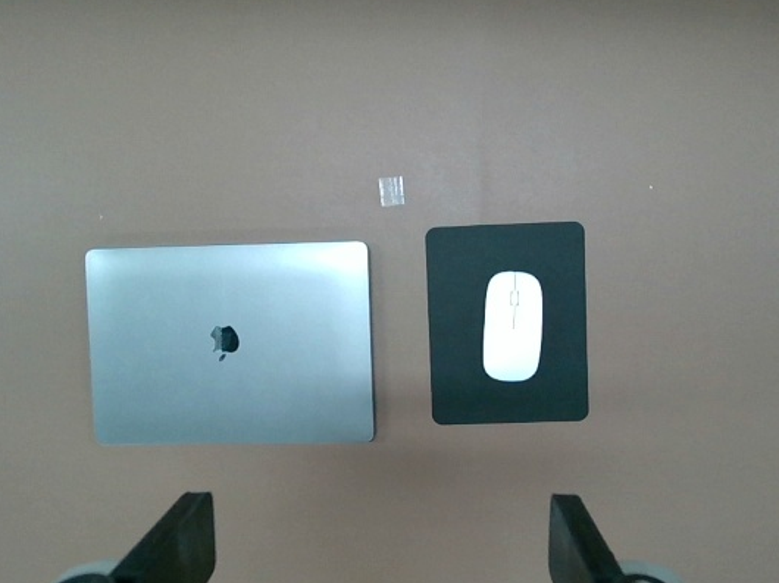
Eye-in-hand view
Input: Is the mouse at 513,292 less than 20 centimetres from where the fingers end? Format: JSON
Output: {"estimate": false}
